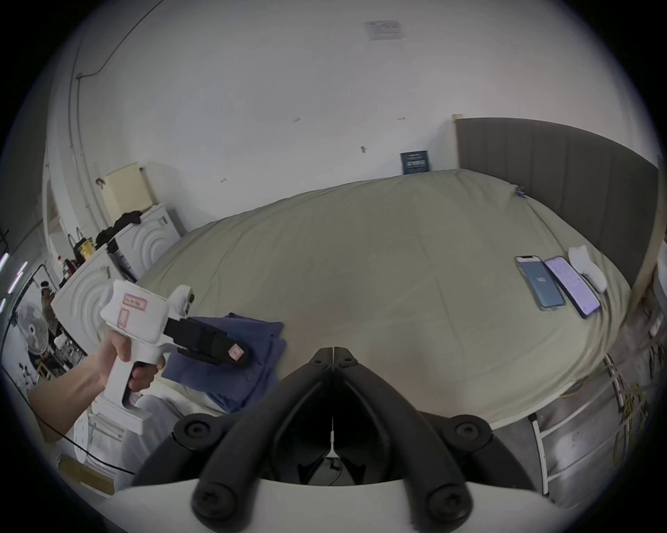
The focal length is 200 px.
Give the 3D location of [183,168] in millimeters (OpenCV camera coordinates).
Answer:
(-1189, -778, 1131)

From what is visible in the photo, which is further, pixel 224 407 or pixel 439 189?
pixel 439 189

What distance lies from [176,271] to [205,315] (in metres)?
0.500

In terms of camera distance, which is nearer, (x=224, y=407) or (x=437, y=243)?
(x=224, y=407)

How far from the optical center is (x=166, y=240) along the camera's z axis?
1.202 meters

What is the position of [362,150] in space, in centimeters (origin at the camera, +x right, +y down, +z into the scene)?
(17.6, -70.8, 105.8)

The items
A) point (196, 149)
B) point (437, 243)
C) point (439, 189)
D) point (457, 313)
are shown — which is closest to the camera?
point (457, 313)

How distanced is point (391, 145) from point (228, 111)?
108.9cm

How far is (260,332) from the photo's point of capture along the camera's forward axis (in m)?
0.314

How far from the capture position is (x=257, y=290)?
1.459 feet

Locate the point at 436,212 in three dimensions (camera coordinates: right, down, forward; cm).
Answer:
(31.1, -16.5, 53.1)

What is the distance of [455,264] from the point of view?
35.3 centimetres

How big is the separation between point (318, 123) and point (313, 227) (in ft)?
2.602

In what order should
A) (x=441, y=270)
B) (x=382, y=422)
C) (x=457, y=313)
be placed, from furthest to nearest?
1. (x=441, y=270)
2. (x=457, y=313)
3. (x=382, y=422)

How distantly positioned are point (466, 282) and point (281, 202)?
1.052 meters

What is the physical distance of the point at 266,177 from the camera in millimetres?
1189

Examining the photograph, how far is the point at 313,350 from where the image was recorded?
0.950ft

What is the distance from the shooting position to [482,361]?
0.199 m

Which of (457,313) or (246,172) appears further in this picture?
(246,172)

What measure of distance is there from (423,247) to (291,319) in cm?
32.6

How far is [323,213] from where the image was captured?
2.415 ft

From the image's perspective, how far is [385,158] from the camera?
1076 mm

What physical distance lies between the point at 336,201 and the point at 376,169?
0.505 m
